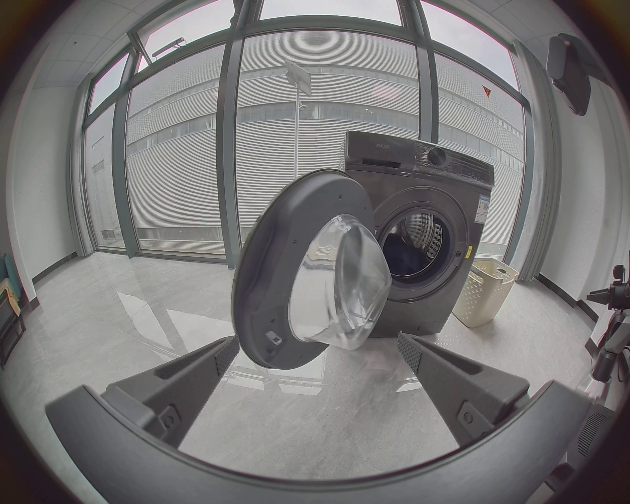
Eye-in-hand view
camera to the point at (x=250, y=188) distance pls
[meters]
1.248 meters
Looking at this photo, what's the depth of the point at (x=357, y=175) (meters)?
0.485 meters
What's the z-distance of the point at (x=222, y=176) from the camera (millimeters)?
1067 millimeters
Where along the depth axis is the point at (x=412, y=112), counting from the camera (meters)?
0.953 meters
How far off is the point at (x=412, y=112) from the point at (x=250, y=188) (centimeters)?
139.8 centimeters
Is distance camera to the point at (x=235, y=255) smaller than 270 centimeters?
yep
